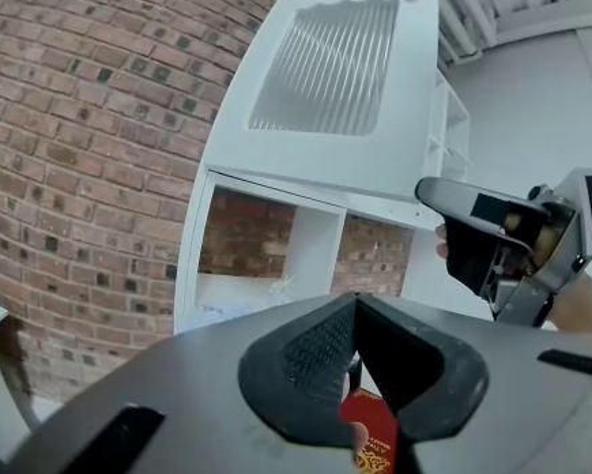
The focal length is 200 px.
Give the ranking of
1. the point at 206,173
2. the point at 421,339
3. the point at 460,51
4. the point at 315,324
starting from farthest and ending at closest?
the point at 460,51
the point at 206,173
the point at 315,324
the point at 421,339

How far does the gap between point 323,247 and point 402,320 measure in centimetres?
40.1

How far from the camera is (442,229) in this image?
0.173 metres

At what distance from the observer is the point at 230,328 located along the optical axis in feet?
0.273

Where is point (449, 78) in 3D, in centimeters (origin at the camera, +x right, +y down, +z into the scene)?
(112.3, -119.3, 96.2)

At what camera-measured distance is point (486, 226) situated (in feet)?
0.359

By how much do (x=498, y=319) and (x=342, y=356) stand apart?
131 mm

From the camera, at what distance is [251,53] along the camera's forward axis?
0.872 ft

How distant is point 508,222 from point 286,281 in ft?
1.892

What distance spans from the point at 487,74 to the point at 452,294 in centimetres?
149.2

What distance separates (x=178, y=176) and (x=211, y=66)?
34.5 cm

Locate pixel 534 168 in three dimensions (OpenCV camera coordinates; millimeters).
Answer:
(1192, -293, 557)

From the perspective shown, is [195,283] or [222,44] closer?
[195,283]

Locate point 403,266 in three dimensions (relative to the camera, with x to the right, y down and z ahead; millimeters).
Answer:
(594, 187, 1065)

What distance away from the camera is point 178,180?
1.820 ft

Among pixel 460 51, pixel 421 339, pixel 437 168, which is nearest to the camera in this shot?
pixel 421 339

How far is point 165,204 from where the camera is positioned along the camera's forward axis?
556mm

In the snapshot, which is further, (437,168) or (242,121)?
(437,168)

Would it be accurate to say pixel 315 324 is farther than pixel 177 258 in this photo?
No

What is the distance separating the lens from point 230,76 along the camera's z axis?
52.7 cm

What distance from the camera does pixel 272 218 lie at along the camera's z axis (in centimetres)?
69.2

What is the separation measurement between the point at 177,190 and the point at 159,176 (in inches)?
2.41

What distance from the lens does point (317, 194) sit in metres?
0.396
